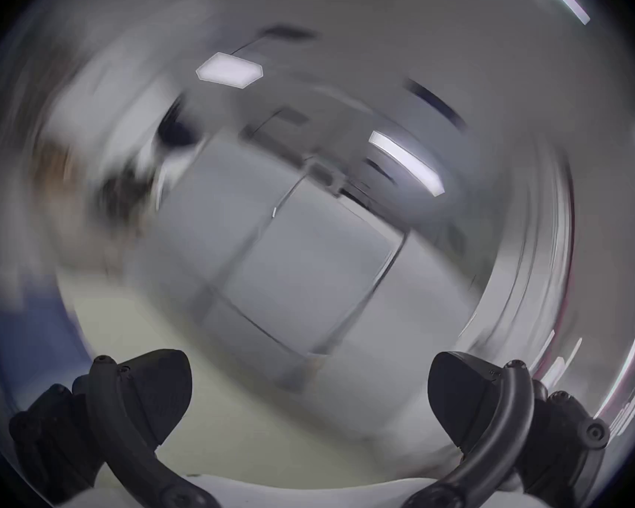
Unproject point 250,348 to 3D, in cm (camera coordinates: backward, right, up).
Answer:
(-154.6, -54.2, -77.0)

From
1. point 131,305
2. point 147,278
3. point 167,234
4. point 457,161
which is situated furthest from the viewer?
point 457,161

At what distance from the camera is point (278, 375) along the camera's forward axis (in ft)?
5.149

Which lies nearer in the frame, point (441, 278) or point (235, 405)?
point (235, 405)

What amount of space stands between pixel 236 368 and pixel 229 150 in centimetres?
173.5

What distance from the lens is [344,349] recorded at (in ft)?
5.489

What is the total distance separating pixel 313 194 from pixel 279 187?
29.3 cm

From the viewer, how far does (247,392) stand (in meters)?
0.910

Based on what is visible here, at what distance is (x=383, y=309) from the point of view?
5.744 ft

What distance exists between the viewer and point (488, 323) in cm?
211.0

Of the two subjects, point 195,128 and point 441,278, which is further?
point 195,128

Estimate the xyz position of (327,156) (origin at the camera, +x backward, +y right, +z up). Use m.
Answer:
(-4.445, 0.238, 2.209)

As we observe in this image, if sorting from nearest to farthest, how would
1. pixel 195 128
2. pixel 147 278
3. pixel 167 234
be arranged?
1. pixel 147 278
2. pixel 167 234
3. pixel 195 128

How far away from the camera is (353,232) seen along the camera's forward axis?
175.3cm

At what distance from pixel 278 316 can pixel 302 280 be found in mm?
340

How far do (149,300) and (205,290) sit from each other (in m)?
0.670

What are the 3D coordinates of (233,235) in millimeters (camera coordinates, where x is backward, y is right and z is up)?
(-1595, -668, 150)

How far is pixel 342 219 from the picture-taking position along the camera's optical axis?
1.747m

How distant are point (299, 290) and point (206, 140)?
1.635 meters

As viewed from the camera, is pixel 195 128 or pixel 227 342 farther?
pixel 195 128

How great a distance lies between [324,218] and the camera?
172.3 centimetres

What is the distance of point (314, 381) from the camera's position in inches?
63.59

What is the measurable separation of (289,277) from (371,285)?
0.693 metres
